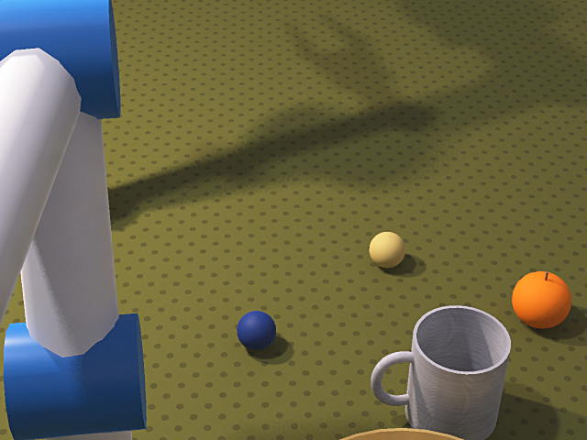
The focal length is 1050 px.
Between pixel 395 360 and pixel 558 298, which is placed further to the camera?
pixel 558 298

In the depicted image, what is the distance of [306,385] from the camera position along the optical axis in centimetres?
102.3

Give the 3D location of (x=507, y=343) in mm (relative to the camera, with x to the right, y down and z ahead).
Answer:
(191, 110, 933)

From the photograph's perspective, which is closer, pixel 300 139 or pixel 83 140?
pixel 83 140

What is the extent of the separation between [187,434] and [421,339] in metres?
0.234

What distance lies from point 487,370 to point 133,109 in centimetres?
69.6

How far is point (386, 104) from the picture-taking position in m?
1.431

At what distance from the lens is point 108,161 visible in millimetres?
1319

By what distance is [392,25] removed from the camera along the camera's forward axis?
1.611m

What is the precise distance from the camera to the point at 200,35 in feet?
5.187

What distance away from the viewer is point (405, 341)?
1.072 m

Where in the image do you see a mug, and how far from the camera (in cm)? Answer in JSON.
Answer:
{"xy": [445, 389], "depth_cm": 92.0}

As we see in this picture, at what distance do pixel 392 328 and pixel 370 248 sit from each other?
0.345ft

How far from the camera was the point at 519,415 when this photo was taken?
0.995 meters

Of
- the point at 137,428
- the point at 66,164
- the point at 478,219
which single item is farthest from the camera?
the point at 478,219

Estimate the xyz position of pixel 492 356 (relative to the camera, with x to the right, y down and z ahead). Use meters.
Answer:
(0.186, 0.127, 0.978)

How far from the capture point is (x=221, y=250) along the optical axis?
1.183m

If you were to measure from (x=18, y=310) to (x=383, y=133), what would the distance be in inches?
20.92
